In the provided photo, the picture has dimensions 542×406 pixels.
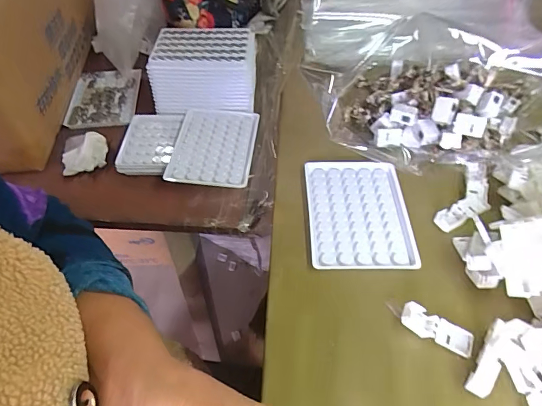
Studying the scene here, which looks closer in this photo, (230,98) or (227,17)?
(230,98)

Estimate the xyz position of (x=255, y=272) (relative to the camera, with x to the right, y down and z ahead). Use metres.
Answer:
(-0.046, 0.207, 1.221)

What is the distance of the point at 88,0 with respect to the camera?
2.059 ft

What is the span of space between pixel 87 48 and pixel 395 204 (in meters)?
0.543

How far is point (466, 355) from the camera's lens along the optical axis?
308 mm

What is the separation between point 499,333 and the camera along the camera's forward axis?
0.983 feet

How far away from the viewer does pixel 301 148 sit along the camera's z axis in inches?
17.61

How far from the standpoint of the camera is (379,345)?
1.027 feet

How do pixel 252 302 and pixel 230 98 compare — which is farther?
pixel 252 302

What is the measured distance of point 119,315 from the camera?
0.281m

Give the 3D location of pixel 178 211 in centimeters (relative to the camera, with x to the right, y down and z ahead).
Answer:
(-10.3, 0.9, 45.2)

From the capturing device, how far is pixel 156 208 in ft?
1.497

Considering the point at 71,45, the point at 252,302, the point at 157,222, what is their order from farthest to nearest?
the point at 252,302, the point at 71,45, the point at 157,222

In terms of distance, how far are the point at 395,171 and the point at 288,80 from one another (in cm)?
21.0

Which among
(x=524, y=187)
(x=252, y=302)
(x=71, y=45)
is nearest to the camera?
(x=524, y=187)

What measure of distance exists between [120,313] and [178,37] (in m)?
0.394

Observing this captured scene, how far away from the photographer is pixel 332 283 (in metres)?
0.348

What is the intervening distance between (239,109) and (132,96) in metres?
0.168

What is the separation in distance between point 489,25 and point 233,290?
940 mm

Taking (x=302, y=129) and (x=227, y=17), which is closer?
(x=302, y=129)

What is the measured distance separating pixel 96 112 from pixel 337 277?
1.342ft

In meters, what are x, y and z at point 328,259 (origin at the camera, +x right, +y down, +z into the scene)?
(0.051, 0.050, 0.361)

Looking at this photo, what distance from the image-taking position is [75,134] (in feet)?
1.733
